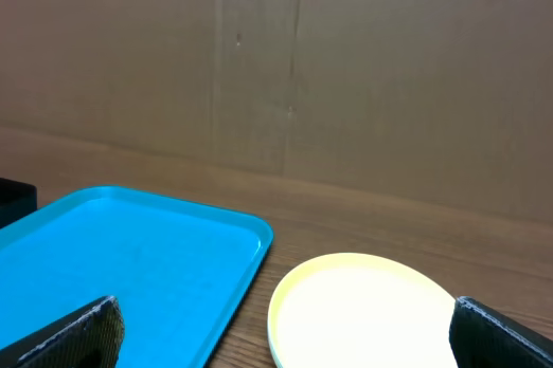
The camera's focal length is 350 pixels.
How far left or right should I steer the arm to line up with the wet tray at (162, 252)?
(A) 149 millimeters to the left
(B) 149 millimeters to the right
A
Estimate how much forward motion is left before the fingertips come level with the wet tray at (162, 252).
(A) 270 millimeters
(B) 157 millimeters
A
